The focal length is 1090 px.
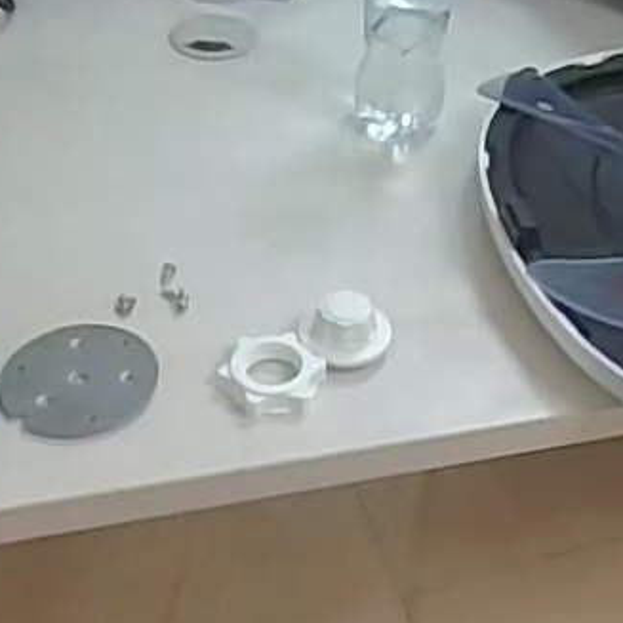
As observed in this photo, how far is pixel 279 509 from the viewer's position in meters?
1.48

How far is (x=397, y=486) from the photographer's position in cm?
151.6

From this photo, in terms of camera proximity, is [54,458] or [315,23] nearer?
[54,458]

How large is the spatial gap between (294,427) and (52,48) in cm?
44.1

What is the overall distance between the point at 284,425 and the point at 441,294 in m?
0.14

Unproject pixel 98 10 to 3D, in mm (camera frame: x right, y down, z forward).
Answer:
(-173, -244, 916)

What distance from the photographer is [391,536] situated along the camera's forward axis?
4.847 feet

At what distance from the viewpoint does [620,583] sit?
1462mm

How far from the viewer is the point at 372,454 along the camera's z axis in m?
0.57

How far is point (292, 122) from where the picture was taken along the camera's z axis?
79.7cm

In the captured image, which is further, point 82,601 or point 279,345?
point 82,601

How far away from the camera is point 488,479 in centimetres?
150.7

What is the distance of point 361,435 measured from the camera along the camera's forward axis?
574mm

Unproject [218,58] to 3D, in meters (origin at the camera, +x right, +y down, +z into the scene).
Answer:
(-0.072, -0.196, 0.865)

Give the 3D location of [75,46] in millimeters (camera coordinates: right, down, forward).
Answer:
(-183, -204, 870)

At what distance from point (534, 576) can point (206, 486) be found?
2.926 feet

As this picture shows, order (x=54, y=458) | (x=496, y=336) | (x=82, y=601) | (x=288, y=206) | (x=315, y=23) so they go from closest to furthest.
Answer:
(x=54, y=458) → (x=496, y=336) → (x=288, y=206) → (x=315, y=23) → (x=82, y=601)

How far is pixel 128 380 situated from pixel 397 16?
0.32 meters

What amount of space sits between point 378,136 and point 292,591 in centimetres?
79.7

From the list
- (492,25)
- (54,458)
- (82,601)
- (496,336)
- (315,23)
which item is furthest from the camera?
(82,601)

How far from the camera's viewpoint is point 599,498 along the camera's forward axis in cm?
149.6

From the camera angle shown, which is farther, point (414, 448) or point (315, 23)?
point (315, 23)

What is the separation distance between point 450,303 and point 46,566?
90.1cm
